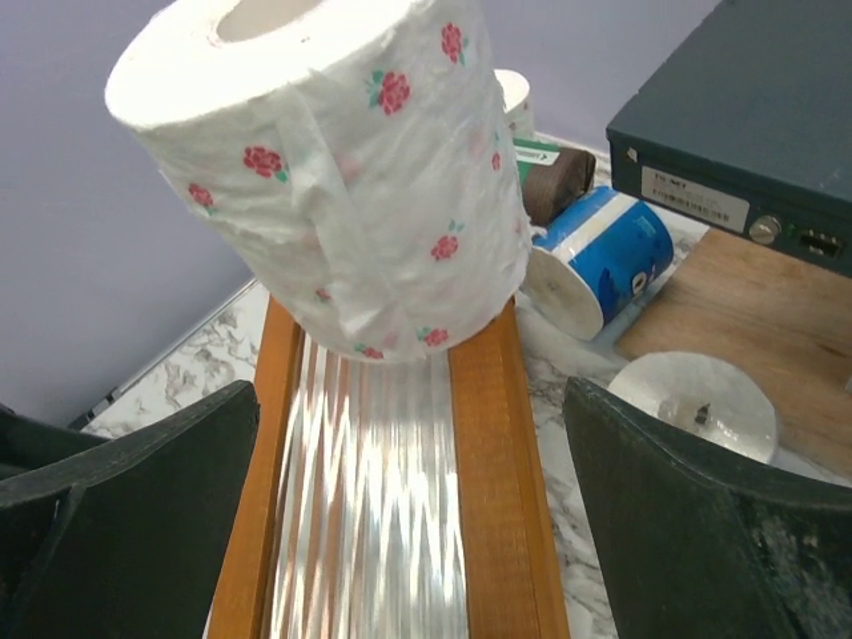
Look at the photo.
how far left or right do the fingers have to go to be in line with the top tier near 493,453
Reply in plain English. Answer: Approximately 2.7 centimeters right.
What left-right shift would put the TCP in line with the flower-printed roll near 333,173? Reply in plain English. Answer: Maybe 1.8 centimeters left.
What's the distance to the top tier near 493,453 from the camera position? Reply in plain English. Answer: It's 17.4 centimeters away.
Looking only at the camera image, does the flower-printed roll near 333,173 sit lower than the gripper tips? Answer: No.
